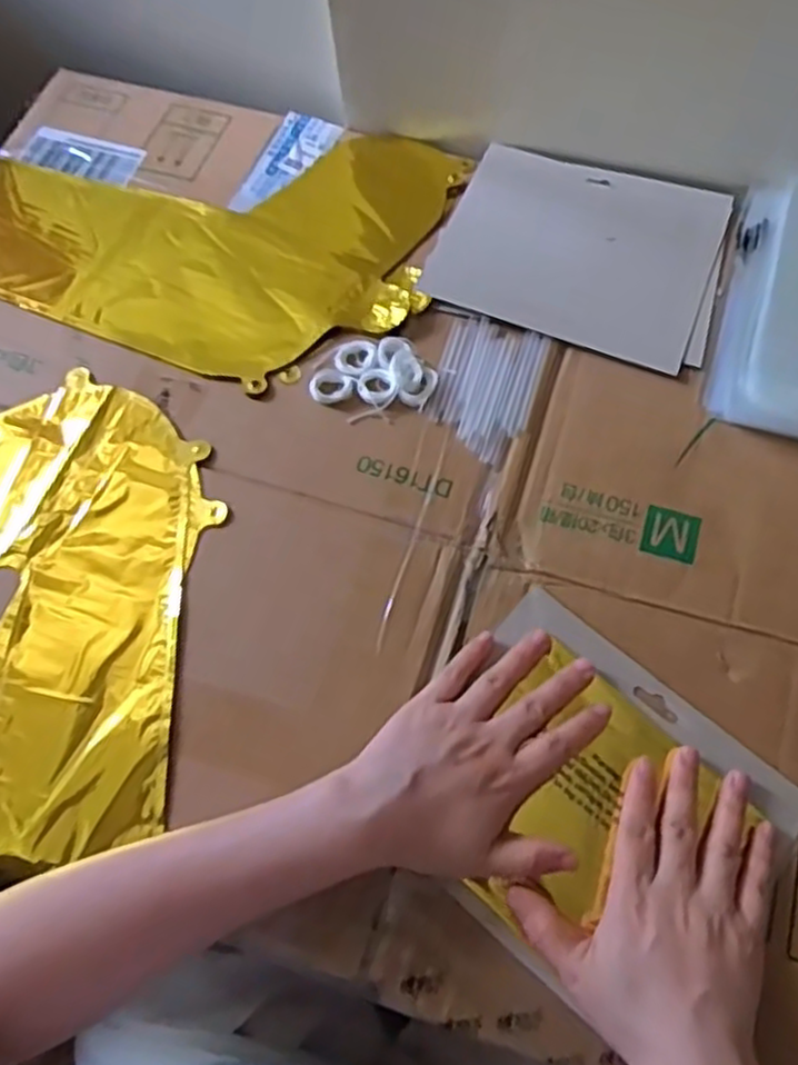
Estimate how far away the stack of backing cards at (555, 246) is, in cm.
58.9
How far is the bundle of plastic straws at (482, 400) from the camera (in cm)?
53.9
